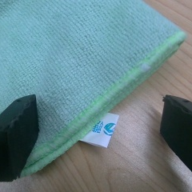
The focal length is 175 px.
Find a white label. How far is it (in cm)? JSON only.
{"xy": [103, 129], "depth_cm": 8.8}
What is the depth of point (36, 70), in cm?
9.8
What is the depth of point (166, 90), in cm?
11.3
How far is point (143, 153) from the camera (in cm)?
9.9
